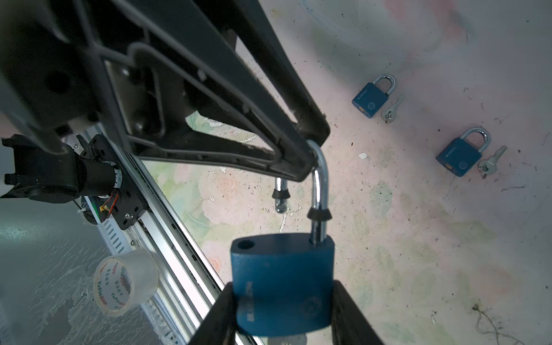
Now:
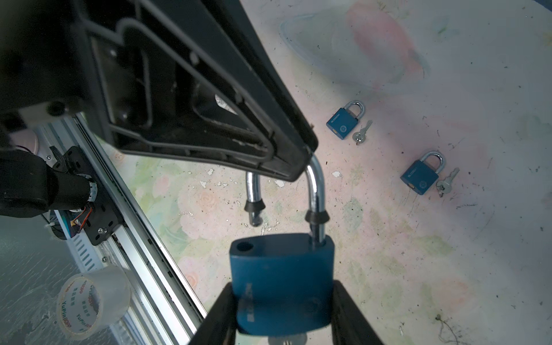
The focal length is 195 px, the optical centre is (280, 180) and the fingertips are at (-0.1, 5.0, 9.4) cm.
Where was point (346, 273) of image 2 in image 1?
[373, 259]
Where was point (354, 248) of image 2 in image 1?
[382, 234]
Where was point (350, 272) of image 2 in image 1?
[378, 258]
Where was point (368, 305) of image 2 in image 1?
[396, 292]
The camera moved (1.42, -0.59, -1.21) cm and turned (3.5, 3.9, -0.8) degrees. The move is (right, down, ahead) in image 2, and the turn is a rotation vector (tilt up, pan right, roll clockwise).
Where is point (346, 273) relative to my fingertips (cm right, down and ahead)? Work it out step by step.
Match in image 1: (373, 259)
Lens distortion: small
Without the rotation = (373, 259) rotated by (-3.5, -3.9, 0.8) degrees = (358, 272)
Disparity in x = 358 - 346 = 12 px
Pixels from centre = 358 - 280 = 78 px
Depth = (focal length * move right - pixels from centre * move ahead) / disparity = (195 * 1.42 - 78 * (-1.21)) / 12 = (276.9 - (-94.38)) / 12 = 371.28 / 12 = 30.9 cm
Right of the camera: about 10.4 cm
Down from the camera: about 13.7 cm
Offset = (right, down, depth) - fingertips = (10.4, 13.7, 30.9) - (-0.1, 5.0, 9.4) = (10.5, 8.7, 21.5) cm
Between the fingers? no
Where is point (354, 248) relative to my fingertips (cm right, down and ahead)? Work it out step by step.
Match in image 1: (382, 234)
Lens distortion: small
Without the rotation = (382, 234) rotated by (-3.5, -3.9, 0.8) degrees = (367, 246)
Disparity in x = 367 - 354 = 13 px
Pixels from centre = 367 - 280 = 87 px
Depth = (focal length * move right - pixels from centre * move ahead) / disparity = (195 * 1.42 - 87 * (-1.21)) / 13 = (276.9 - (-105.27)) / 13 = 382.17 / 13 = 29.4 cm
Right of the camera: about 11.1 cm
Down from the camera: about 9.6 cm
Offset = (right, down, depth) - fingertips = (11.1, 9.6, 29.4) - (-0.1, 5.0, 9.4) = (11.2, 4.6, 20.0) cm
Between the fingers? no
